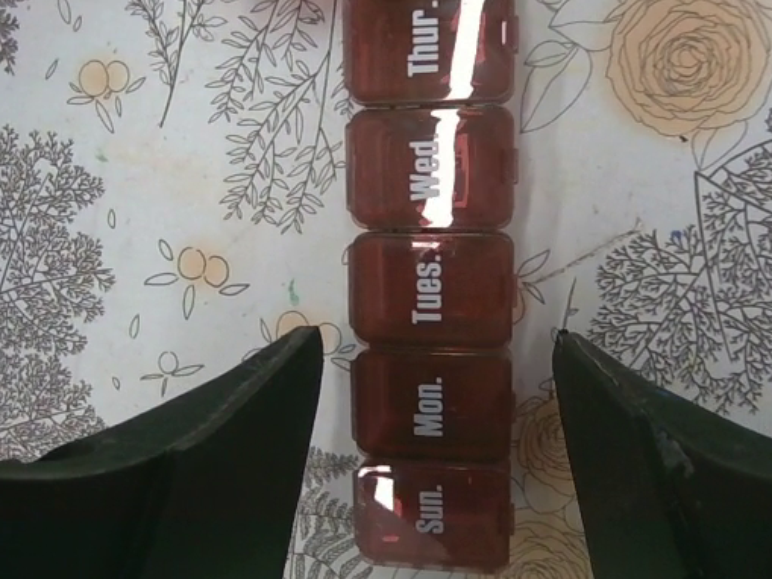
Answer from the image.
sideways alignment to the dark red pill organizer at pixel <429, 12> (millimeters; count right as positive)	-2
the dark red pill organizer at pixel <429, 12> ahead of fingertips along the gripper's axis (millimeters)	47
